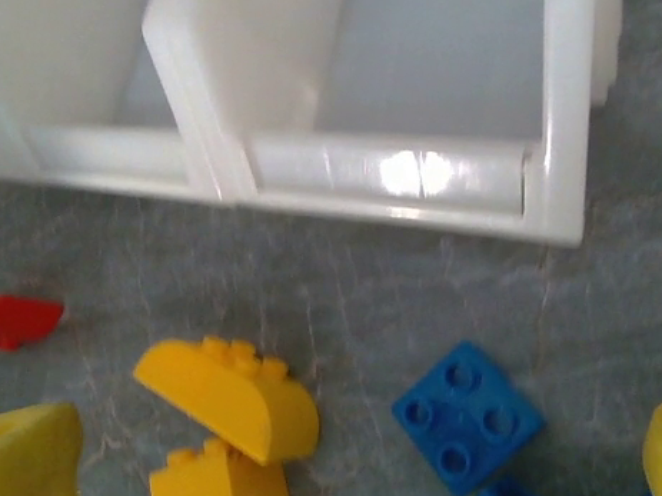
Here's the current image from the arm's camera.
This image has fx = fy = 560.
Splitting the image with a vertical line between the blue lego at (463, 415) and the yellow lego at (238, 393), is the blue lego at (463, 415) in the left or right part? right
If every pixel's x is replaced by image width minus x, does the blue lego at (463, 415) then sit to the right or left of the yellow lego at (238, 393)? left
